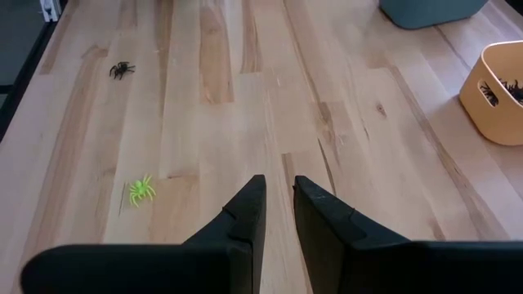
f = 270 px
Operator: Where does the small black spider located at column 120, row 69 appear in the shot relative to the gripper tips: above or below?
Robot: above
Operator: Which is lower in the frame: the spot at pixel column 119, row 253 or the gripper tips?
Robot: the spot at pixel column 119, row 253
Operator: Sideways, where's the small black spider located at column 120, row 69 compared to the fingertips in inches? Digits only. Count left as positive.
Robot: +8.0
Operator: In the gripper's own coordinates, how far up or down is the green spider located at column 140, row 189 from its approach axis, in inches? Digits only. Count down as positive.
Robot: +3.1
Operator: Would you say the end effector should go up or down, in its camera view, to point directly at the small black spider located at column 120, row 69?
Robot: up
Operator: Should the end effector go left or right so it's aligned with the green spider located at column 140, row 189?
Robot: left
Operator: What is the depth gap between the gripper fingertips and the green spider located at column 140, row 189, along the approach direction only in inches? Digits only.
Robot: 5.5
